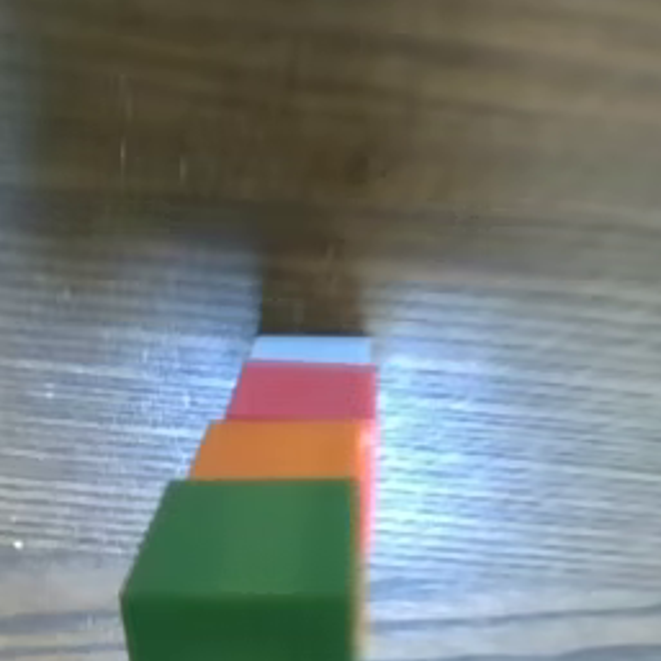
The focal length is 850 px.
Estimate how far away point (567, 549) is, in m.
0.206
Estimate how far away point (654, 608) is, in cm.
21.1
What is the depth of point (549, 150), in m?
0.177
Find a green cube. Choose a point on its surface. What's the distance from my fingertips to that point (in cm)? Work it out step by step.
Where the fingertips would meet: at (343, 599), depth ≈ 9.9 cm
Green cube: at (237, 592), depth ≈ 9.1 cm
Forward = object depth − fingertip depth = 9.1 − 9.9 = -0.8 cm
Right of the fingertips ≈ -1.1 cm
Down from the fingertips ≈ -0.3 cm
Straight-line distance = √(forward² + right² + down²) = √((-0.8)² + (-1.1)² + (-0.3)²) = 1.4 cm
